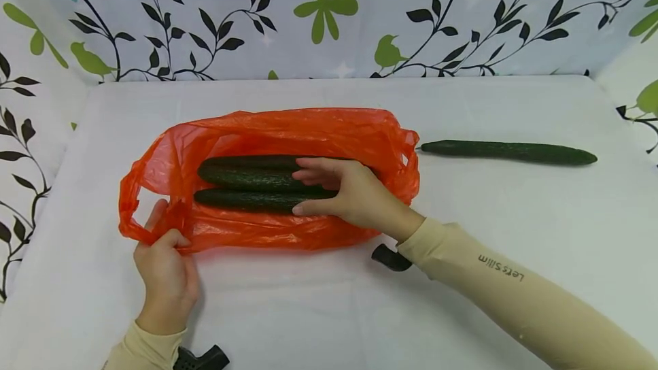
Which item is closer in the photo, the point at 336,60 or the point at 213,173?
the point at 213,173

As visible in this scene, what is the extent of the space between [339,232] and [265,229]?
10.3 cm

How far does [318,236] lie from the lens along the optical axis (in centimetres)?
44.9

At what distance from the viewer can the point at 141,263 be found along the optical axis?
37.1 centimetres

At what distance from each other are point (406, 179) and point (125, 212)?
341 mm

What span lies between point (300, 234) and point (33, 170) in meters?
0.430

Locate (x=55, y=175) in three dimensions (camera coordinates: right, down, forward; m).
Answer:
(-0.452, -0.017, 0.501)

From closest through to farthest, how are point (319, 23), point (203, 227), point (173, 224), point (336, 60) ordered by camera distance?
point (173, 224) → point (203, 227) → point (319, 23) → point (336, 60)

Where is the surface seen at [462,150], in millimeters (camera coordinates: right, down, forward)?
(221, -64, 568)

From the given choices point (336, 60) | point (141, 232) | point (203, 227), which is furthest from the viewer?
point (336, 60)

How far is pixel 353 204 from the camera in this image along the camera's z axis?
1.218ft

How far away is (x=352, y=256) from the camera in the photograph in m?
0.477

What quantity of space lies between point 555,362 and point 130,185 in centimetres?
46.0

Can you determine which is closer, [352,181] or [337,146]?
[352,181]

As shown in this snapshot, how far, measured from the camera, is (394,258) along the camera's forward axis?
423mm

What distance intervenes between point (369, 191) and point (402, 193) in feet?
0.286

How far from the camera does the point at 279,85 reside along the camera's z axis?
64.5cm

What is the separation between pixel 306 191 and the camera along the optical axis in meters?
0.483

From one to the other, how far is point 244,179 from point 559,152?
20.08 inches

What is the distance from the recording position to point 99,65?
0.576m

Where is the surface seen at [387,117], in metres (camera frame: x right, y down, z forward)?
(0.095, -0.123, 0.543)

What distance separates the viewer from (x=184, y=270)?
1.248 feet

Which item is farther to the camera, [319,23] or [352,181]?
[319,23]
